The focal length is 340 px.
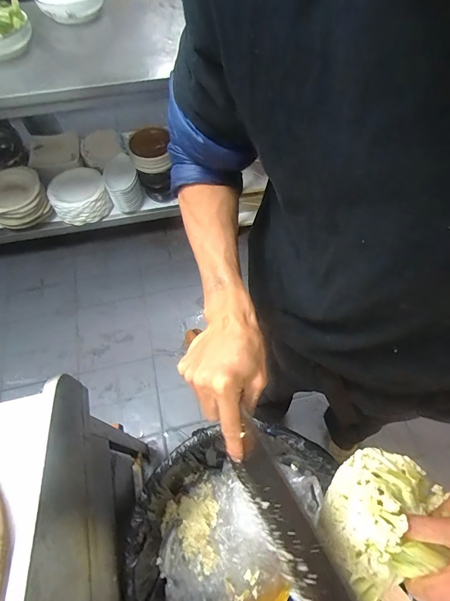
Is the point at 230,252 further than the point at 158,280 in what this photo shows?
No

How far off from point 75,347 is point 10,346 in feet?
1.09

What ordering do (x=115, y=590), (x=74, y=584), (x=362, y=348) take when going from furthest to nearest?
1. (x=115, y=590)
2. (x=74, y=584)
3. (x=362, y=348)

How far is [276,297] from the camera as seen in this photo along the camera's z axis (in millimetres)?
434

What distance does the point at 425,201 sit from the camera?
0.654 ft

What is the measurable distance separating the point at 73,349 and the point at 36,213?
60.8 cm

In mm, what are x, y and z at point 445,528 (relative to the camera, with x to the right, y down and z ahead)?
(164, 170, 257)

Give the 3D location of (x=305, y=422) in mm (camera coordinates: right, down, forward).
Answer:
(301, 454, 1283)

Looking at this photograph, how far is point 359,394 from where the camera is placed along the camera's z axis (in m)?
0.52

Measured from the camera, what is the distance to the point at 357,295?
0.29m

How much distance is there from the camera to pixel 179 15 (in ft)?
4.28

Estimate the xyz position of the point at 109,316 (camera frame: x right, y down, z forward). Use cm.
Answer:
(-51.6, 7.3, 153.9)

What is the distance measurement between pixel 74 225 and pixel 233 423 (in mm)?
1496

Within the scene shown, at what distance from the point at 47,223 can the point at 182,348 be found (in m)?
0.82

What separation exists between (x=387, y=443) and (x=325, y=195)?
4.248 ft

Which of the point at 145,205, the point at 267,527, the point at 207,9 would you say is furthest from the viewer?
the point at 145,205

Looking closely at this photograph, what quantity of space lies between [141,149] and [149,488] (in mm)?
1310

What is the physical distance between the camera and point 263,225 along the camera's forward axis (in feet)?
1.53

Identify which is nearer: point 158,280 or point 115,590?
point 115,590

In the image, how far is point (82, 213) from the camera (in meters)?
1.50

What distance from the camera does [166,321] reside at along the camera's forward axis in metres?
1.53

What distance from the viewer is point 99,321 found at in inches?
60.03

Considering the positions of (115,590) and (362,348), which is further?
(115,590)
